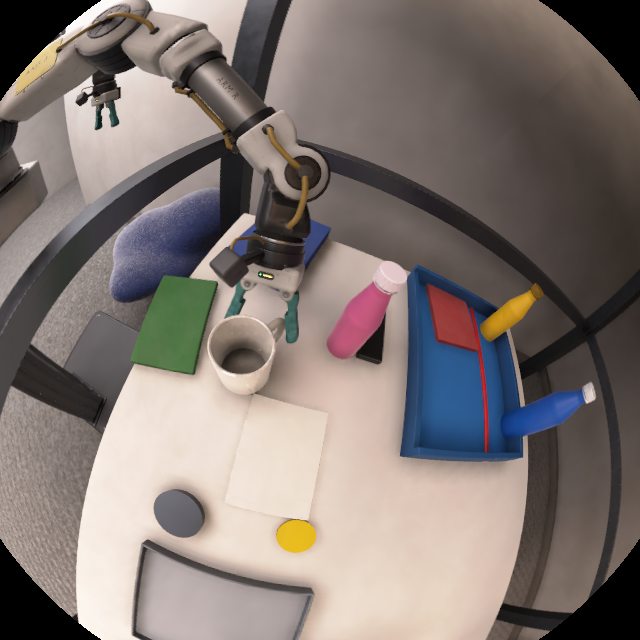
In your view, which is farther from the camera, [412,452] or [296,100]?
[296,100]

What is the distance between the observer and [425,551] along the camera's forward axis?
0.213 m

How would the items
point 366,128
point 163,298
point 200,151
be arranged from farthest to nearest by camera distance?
point 366,128 → point 200,151 → point 163,298

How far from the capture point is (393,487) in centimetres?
27.4

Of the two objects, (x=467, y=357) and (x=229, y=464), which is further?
(x=467, y=357)

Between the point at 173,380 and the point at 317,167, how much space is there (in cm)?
32.5

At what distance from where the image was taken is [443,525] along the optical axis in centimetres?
24.3

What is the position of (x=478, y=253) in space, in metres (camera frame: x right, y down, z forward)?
(0.898, -0.377, 1.076)

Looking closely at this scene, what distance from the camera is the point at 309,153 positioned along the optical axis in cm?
18.7

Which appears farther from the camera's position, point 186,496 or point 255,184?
point 255,184

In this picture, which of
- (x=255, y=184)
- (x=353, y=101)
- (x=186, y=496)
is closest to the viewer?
(x=186, y=496)

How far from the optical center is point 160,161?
1.148 ft

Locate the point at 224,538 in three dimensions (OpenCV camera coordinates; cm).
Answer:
(-12.1, 27.6, 18.5)

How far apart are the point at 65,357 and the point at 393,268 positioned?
160.9cm

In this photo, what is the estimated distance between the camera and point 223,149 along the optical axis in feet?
1.671

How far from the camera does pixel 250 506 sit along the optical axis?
0.716 ft

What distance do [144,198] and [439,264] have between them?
138.1 centimetres

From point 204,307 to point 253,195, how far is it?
105.3 centimetres

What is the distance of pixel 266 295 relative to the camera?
402 mm

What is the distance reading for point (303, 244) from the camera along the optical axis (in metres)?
0.251

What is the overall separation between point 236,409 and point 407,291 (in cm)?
42.4

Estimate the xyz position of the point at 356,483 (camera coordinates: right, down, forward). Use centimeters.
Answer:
(5.1, 22.9, 26.9)

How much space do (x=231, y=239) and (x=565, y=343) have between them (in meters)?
1.790
